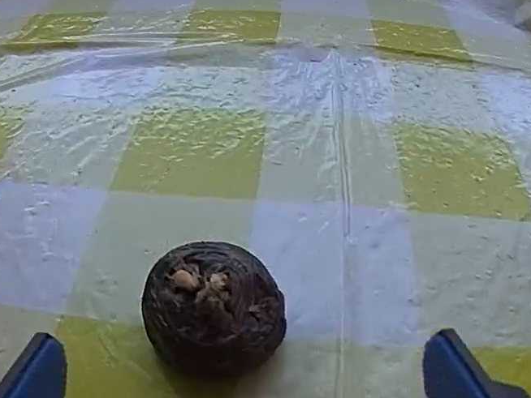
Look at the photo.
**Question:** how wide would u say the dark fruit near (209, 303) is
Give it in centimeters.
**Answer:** 3.9 centimeters

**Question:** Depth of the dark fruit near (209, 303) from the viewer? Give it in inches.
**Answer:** 4.9 inches

